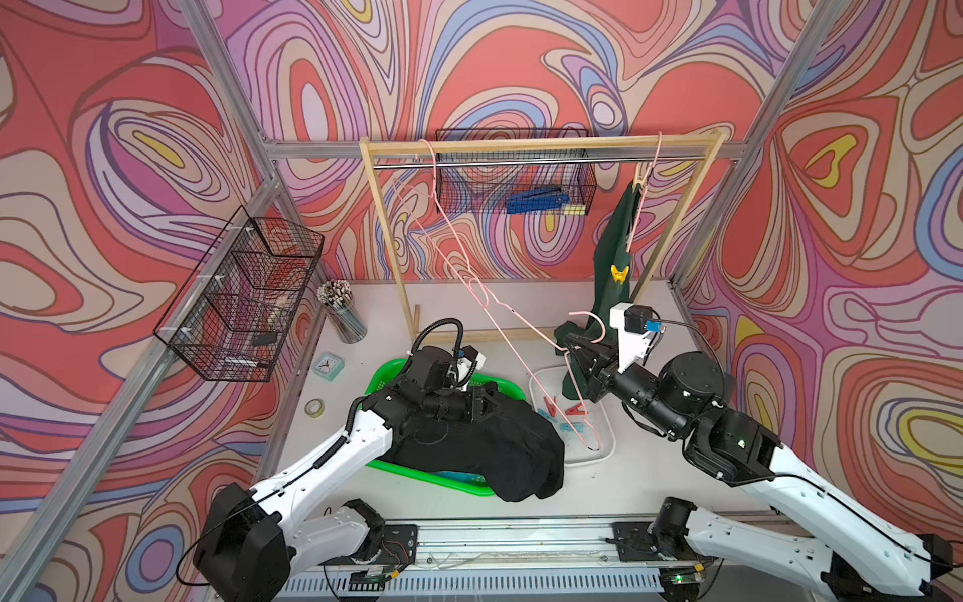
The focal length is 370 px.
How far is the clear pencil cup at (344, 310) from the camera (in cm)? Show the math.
Edges: (328, 280), (361, 340)
True span ≈ 19.9 cm
Span in the image = √((361 - 328)² + (340 - 280)²) = 68 px
Depth = focal length · true span / span in the image = 370 · 19.9 / 68 = 108.3 cm
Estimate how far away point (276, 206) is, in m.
0.99
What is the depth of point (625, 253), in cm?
67.1
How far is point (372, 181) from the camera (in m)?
0.64
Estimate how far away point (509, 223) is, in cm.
111.1
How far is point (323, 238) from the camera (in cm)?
86.9
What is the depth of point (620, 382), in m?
0.53
